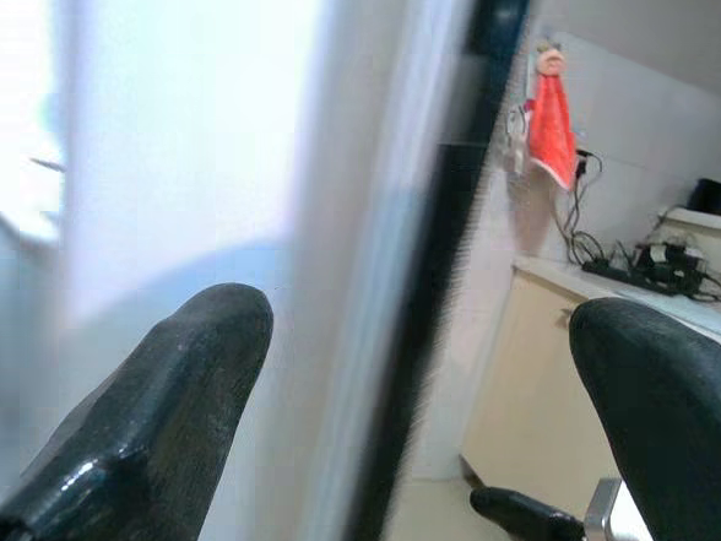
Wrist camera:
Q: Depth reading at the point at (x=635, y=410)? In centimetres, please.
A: ~7.8 centimetres.
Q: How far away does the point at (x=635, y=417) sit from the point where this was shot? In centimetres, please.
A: ~7.8 centimetres.
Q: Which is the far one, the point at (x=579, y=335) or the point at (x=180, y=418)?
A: The point at (x=579, y=335).
